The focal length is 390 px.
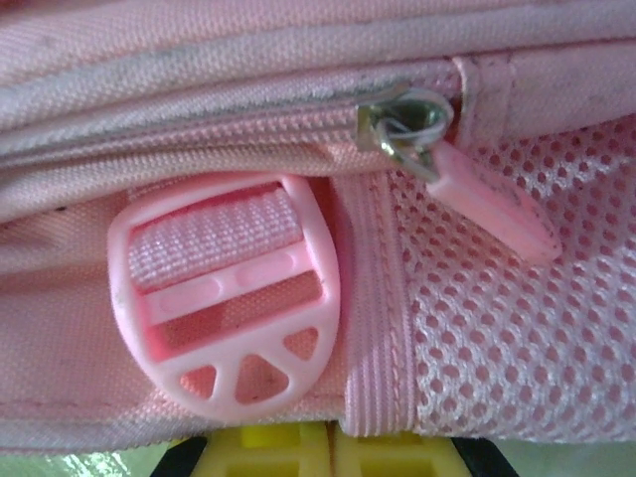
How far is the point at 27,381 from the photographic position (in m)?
0.055

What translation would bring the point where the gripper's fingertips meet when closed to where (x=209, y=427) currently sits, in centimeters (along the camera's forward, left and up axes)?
(-3.4, 1.9, 0.8)

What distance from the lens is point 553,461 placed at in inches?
4.13

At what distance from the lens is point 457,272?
2.40 inches

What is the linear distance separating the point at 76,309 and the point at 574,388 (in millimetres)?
76

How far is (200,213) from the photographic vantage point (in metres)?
0.057

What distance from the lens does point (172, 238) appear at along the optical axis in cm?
5.5

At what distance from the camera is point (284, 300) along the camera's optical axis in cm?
5.7

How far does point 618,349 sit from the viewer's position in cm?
5.6

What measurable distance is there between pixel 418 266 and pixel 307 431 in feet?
0.108

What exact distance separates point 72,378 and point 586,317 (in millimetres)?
78

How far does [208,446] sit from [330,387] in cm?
2.3

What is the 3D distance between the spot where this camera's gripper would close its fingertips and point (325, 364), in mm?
41

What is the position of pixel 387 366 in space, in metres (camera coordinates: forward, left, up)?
(0.056, -0.010, -0.018)

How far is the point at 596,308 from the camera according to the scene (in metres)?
0.058

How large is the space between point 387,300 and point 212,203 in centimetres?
3.0

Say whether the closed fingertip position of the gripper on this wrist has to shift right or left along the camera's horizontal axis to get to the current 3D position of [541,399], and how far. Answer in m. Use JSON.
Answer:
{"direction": "right", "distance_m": 0.030}

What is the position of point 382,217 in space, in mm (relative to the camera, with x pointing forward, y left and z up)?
(60, -9, 3)

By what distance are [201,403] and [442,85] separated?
5.6cm

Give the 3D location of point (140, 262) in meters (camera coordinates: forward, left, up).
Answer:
(0.054, 0.025, -0.003)

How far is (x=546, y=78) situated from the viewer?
0.054 m
